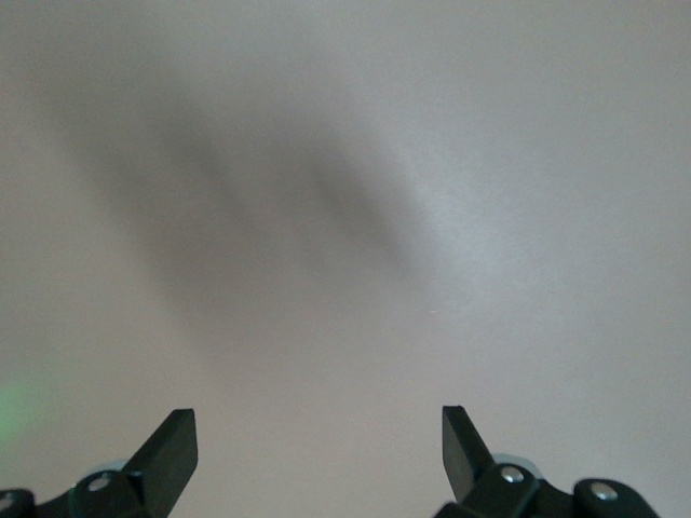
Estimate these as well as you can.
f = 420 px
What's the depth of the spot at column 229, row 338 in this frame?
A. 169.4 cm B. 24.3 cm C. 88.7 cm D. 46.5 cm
D

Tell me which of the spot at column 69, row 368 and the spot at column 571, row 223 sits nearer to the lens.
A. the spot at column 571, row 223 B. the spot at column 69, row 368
A

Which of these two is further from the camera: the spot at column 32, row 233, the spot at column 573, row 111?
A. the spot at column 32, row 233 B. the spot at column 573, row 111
A

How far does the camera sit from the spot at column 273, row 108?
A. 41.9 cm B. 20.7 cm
A

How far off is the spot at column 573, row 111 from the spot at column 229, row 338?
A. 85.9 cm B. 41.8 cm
B

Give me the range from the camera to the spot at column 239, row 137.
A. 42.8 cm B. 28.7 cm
A

